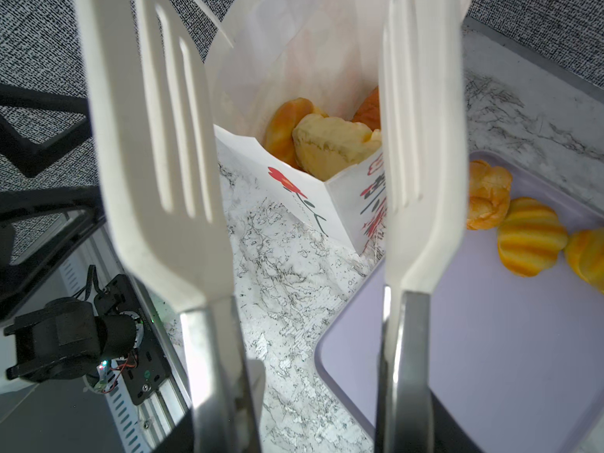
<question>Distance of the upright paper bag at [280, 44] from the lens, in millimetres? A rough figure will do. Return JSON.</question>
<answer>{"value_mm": 227}</answer>
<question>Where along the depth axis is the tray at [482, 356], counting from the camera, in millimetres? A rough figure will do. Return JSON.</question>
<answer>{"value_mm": 312}</answer>
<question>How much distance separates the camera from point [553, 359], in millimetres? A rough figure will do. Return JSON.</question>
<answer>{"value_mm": 289}</answer>
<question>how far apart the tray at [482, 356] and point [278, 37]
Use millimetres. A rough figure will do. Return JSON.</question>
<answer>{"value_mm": 397}</answer>
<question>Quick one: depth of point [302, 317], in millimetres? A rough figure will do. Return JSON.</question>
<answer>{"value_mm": 397}</answer>
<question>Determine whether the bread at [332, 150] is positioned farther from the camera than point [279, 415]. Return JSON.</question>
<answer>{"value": false}</answer>
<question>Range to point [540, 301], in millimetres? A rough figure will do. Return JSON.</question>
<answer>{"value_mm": 305}</answer>
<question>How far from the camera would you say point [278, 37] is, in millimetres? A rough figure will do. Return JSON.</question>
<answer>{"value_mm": 223}</answer>
